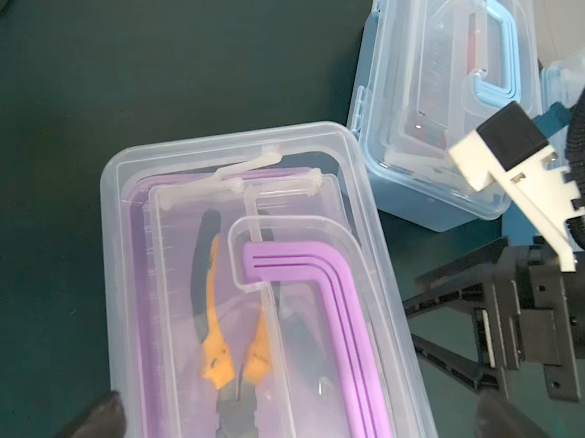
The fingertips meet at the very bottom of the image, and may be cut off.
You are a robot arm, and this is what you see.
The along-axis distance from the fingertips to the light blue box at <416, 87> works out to 24.2 cm.
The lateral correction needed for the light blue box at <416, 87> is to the right.
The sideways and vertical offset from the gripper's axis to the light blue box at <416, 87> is 9.5 cm to the right and 4.4 cm up.
